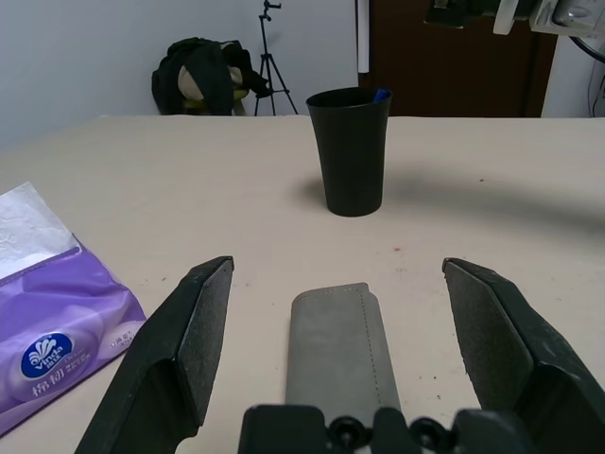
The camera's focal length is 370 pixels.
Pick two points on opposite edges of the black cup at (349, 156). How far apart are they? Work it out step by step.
Physical size ≈ 13.5 cm
Edge pixels: (349, 88), (349, 217)
Size in pixels = 217 - 88 = 129 px
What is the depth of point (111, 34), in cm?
143.9
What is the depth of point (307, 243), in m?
0.352
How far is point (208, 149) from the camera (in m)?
0.640
